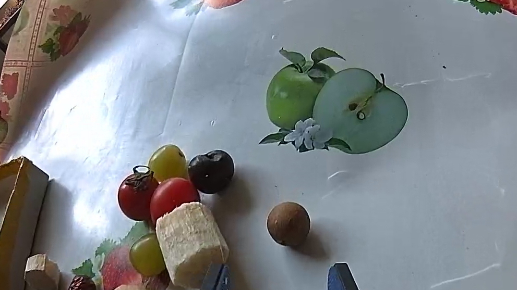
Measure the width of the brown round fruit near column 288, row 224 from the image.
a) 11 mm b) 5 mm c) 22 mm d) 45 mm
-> c
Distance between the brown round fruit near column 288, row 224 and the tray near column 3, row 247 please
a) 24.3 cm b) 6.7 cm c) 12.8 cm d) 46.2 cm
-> a
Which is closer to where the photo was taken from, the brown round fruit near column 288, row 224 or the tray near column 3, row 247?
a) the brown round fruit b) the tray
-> a
